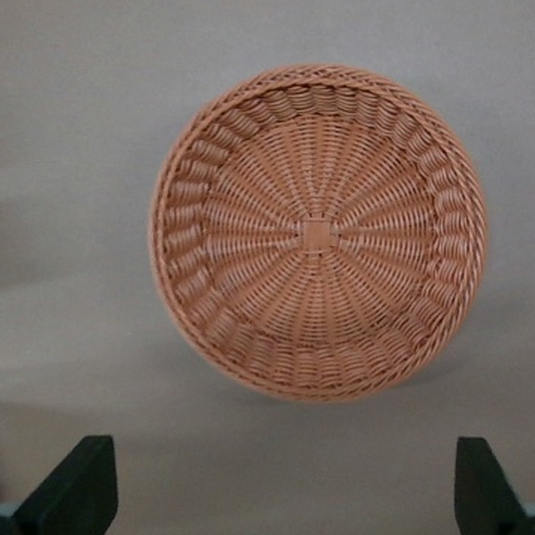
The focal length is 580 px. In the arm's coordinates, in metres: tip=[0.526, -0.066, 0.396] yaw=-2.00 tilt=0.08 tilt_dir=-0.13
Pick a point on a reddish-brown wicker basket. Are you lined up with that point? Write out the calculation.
Reddish-brown wicker basket: at (318, 231)
Spot straight below the gripper: (328, 279)
Gap right in the image ≈ -0.010 m
Gap up in the image ≈ 0.045 m
Image right, in the arm's axes = (cos(yaw), sin(yaw)) = (cos(-2.00), sin(-2.00)) = (-0.416, -0.909)
Image up, in the arm's axes = (-sin(yaw), cos(yaw)) = (0.909, -0.416)
Move = gap right × image right + gap up × image up = -0.010 × (-0.416, -0.909) + 0.045 × (0.909, -0.416) = (0.045, -0.010) m
New position = tip + move = (0.526, -0.066) + (0.045, -0.010) = (0.571, -0.076) m
Distance to move = √(0.045² + (-0.010)²) = 0.046 m
Lined up (within 0.02 m)? 0.046 ≥ 0.02, so no
